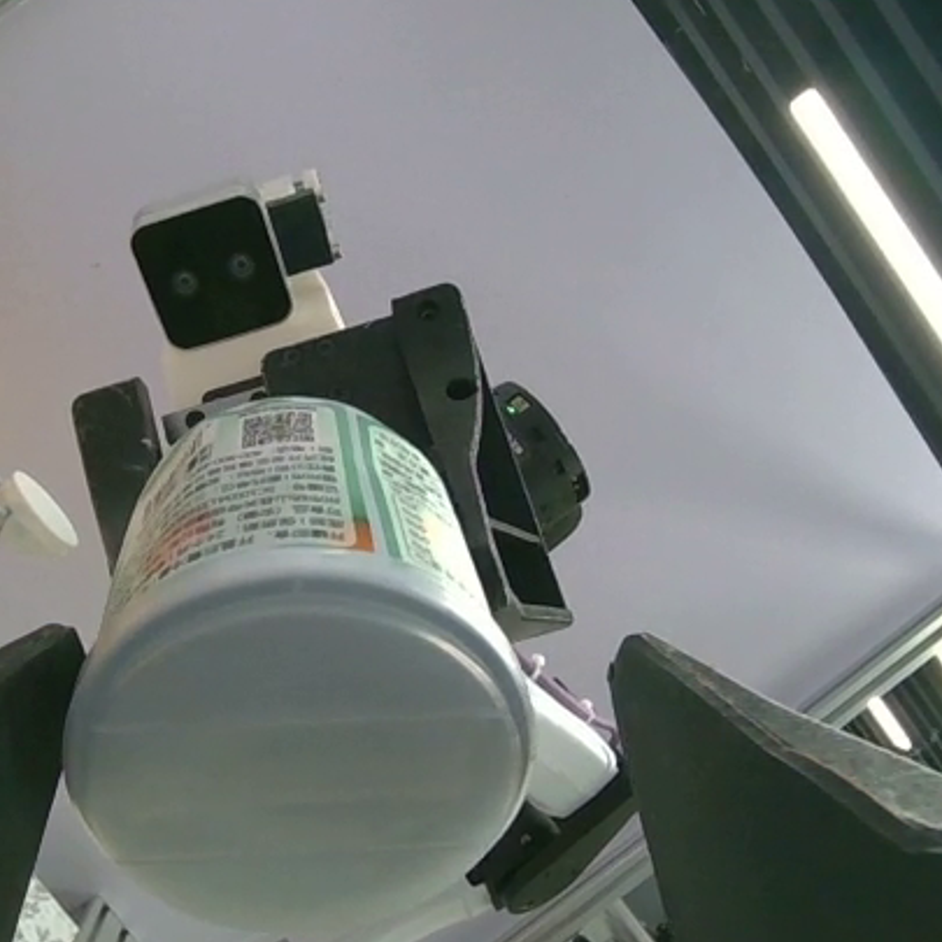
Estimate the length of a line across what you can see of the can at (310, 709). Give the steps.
Real size ≈ 8.6 cm
Opposite edges: (242, 927), (396, 436)
Size in pixels = sqrt((396 - 242)^2 + (927 - 436)^2) = 515 px
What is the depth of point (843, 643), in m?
0.92
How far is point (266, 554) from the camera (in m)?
0.12
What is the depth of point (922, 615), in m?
0.92
